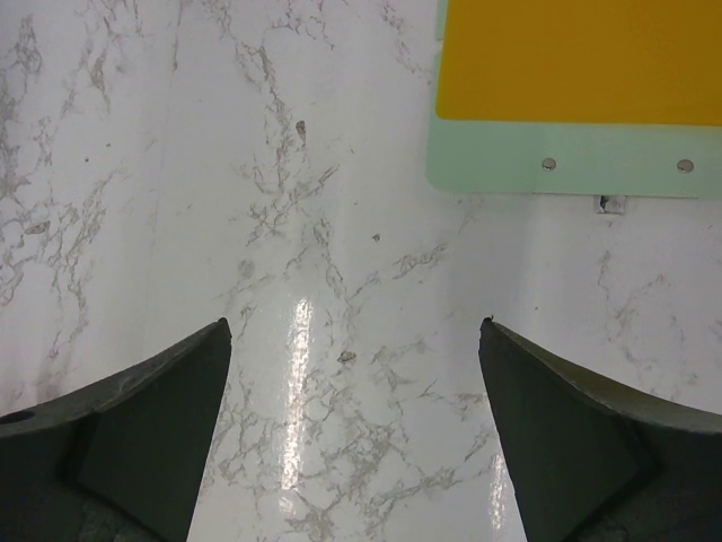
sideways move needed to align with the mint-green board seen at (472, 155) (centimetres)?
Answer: Maybe 7.3 cm right.
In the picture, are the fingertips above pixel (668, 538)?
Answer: Yes.
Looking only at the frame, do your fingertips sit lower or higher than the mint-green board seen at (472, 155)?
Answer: In the frame, the fingertips appear lower than the mint-green board seen at (472, 155).
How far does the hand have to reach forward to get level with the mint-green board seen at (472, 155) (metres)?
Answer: Roughly 0.151 m.
